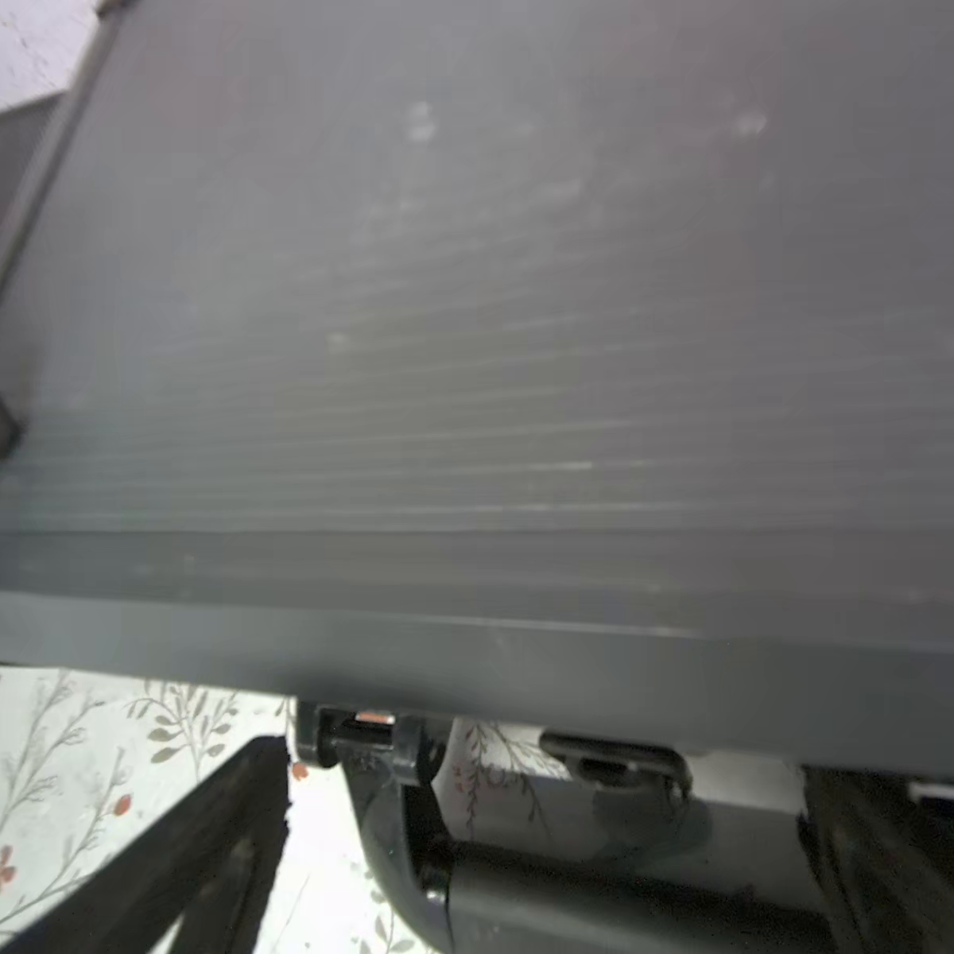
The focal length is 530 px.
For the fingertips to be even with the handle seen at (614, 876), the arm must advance 0.9 centimetres.
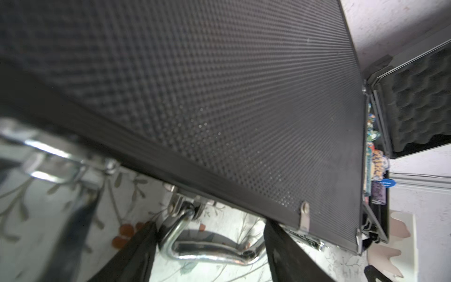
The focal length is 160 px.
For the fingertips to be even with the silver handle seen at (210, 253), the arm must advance 0.5 centimetres.
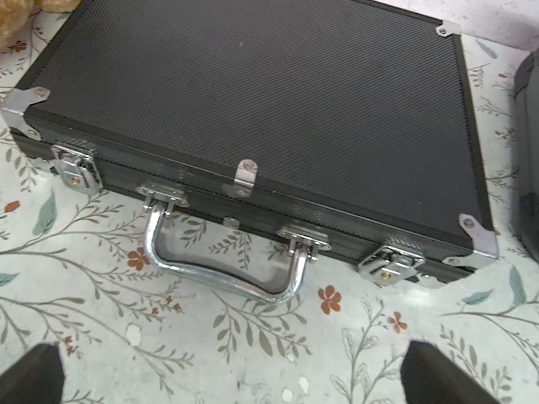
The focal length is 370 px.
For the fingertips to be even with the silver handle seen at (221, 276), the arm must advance 10.7 centimetres.
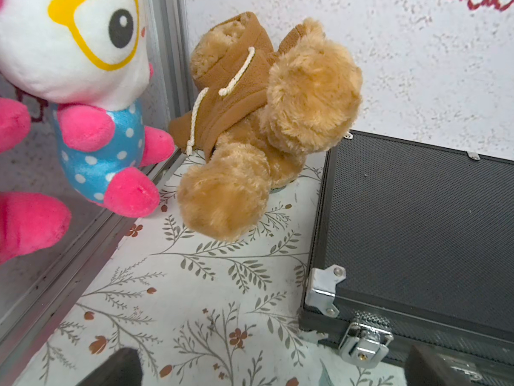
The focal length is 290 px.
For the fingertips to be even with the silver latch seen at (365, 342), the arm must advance 5.5 centimetres.
